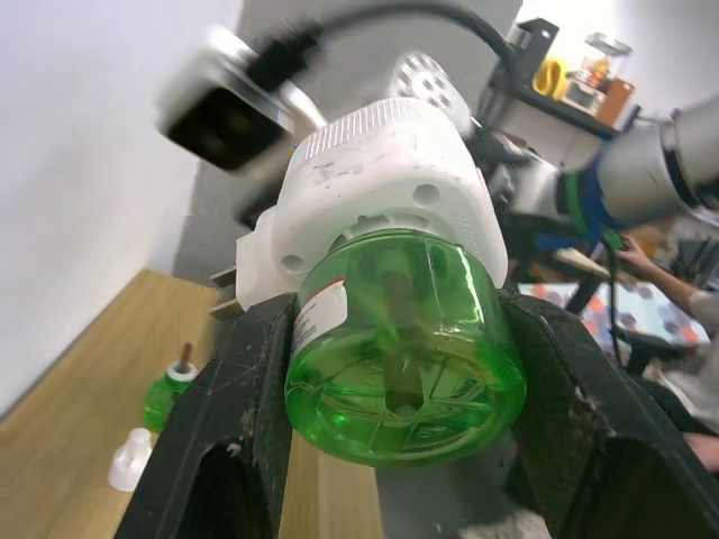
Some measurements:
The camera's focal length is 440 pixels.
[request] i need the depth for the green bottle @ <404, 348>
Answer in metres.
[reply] Close to 0.069 metres.
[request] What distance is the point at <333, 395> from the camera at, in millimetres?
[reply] 75 millimetres from the camera.
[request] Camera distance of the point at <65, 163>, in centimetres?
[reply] Close to 29.0 centimetres.
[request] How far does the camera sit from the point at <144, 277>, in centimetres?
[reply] It's 54.8 centimetres away.
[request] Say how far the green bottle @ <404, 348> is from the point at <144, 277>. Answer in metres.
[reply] Around 0.551 metres.
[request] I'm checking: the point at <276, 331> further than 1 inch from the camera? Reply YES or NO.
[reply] YES
